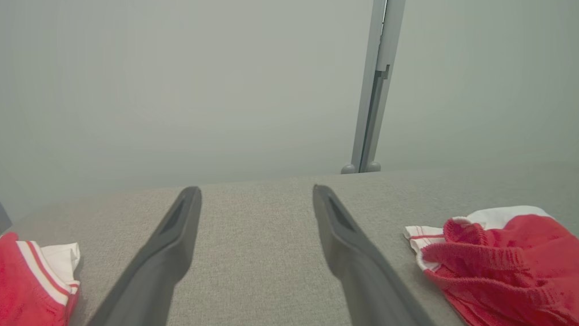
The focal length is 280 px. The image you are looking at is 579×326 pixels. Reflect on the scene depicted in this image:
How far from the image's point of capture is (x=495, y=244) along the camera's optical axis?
0.270 m

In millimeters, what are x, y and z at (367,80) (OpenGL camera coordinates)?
(193, 203, -727)

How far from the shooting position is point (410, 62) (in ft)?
2.384

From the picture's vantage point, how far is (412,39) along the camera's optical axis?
2.300 feet

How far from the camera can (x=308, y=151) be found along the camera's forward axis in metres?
0.775

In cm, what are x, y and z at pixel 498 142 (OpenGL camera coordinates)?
(61.6, 6.1, -87.7)

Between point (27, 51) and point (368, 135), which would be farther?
point (368, 135)

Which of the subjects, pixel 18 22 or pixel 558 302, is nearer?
pixel 558 302

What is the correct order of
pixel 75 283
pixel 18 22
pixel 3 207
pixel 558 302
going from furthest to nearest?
pixel 3 207
pixel 18 22
pixel 75 283
pixel 558 302

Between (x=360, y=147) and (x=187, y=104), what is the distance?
0.477 meters

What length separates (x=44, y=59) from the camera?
541 mm

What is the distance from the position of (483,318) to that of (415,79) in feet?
2.089

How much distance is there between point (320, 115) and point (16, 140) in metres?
0.746

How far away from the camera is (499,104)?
82.1 cm

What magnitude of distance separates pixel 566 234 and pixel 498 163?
71.7 cm

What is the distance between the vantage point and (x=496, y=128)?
855 millimetres

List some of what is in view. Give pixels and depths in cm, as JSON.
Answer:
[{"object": "shorts", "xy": [524, 275], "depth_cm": 22.2}]

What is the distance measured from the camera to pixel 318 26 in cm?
64.1
